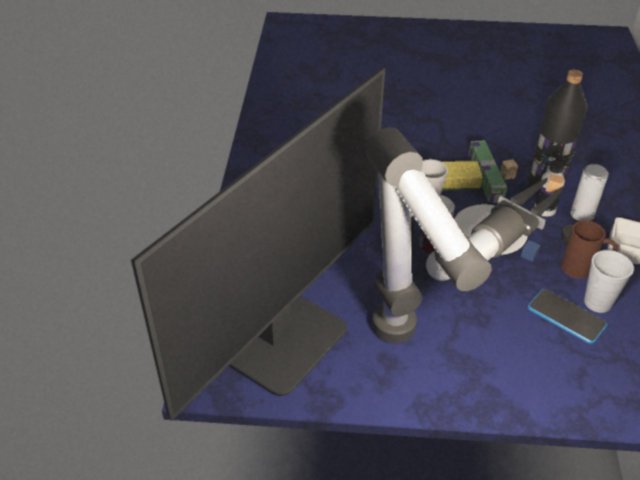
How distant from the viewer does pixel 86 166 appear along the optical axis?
11.204ft

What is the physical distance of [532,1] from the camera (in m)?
4.600

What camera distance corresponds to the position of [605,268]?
1559 millimetres

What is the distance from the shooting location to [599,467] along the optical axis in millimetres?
2351

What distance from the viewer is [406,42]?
7.738ft

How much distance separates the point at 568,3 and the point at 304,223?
12.594 ft

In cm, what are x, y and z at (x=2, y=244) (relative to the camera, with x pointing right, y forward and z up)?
(-127.2, 304.9, -1.8)

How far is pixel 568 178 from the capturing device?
74.00 inches

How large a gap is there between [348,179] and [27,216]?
216.4cm

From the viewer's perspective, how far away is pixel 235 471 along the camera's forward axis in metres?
2.333

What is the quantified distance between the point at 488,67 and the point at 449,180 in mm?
601

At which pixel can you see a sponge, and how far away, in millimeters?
(462, 176), 1818 millimeters

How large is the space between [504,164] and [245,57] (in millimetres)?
2534

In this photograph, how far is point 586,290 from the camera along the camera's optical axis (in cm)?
156.5

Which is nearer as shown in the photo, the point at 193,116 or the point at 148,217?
the point at 148,217

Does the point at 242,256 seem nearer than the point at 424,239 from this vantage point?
Yes

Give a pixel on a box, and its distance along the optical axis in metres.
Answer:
(488, 171), 1.822 metres

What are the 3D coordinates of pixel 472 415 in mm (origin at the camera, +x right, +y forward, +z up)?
(277, 1383, -319)

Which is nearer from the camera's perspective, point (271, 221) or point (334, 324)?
point (271, 221)
